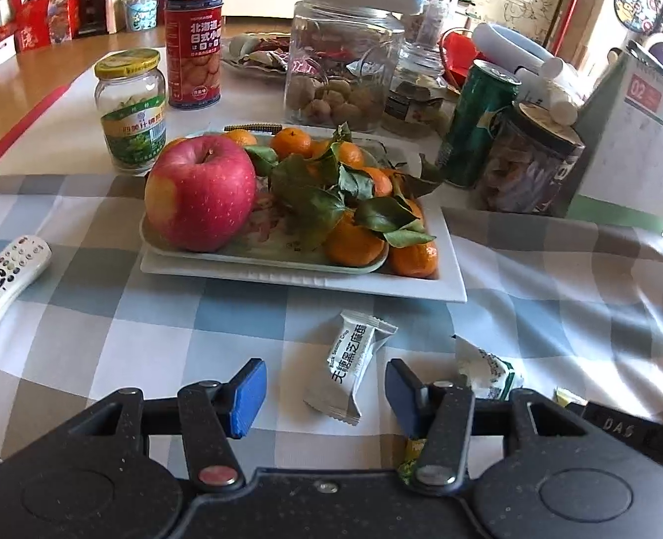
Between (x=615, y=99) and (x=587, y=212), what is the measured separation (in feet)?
0.413

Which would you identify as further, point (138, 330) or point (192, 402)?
point (138, 330)

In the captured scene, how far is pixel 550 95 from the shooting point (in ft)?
0.944

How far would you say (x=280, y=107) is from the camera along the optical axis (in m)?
0.464

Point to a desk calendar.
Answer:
[637,141]

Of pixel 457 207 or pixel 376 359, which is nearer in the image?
pixel 376 359

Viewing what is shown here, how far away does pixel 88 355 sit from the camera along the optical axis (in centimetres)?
20.8

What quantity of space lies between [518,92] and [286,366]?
1.139 ft

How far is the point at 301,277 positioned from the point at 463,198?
21.5cm

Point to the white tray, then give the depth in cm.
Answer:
(305,282), 25.2 cm

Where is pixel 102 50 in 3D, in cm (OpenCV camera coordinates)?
(-120.1, -116.9, 141.7)

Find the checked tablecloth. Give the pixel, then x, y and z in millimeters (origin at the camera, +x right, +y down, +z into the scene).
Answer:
(127, 314), at (-146, 31, 235)

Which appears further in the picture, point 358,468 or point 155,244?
point 155,244

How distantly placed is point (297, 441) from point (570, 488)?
17.8 cm

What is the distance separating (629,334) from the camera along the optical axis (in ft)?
0.936

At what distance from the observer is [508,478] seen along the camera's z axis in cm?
5.4

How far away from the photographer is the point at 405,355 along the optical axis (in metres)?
0.249

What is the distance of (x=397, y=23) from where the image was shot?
341mm

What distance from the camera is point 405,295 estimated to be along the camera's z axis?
261mm

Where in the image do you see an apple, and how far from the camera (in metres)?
(201, 193), 0.200 metres

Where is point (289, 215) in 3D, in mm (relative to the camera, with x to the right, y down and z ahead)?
(-31, -40, 274)
